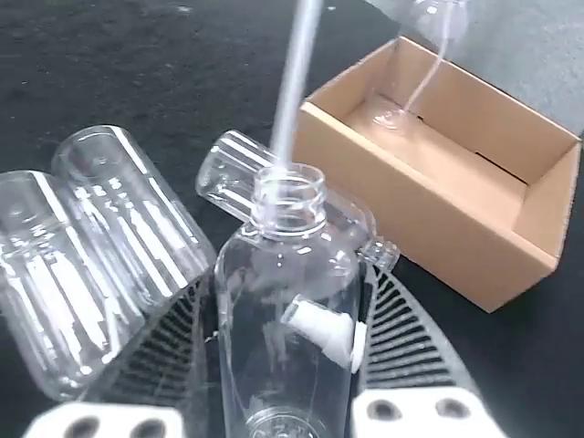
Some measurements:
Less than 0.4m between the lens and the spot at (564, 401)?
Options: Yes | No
Yes
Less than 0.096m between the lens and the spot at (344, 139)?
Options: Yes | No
No
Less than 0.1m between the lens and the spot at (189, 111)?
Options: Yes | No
No
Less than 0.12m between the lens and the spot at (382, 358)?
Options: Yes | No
Yes
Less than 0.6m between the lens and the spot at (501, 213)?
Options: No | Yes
Yes
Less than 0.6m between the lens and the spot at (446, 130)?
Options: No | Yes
Yes
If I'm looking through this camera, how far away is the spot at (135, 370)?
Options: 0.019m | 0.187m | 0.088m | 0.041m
0.088m
